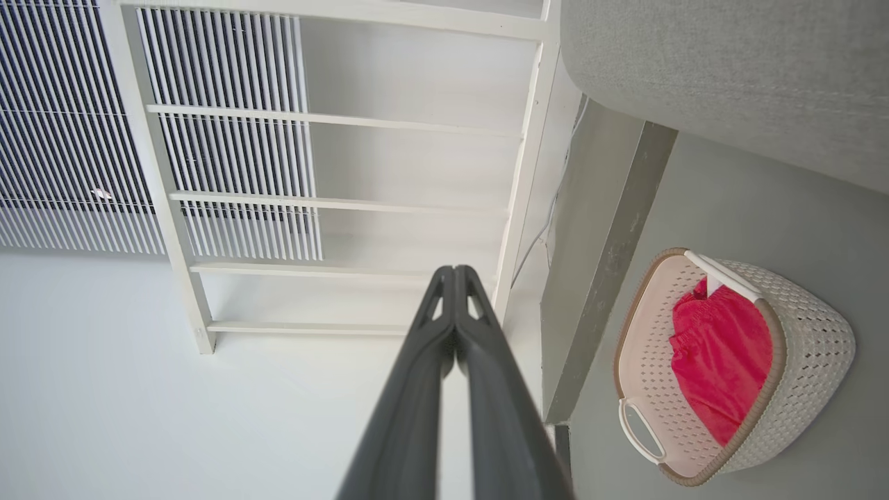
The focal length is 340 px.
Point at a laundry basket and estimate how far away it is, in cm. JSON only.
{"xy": [813, 341], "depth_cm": 32.5}
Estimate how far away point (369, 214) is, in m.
1.073
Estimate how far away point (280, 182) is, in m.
0.817
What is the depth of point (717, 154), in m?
0.546
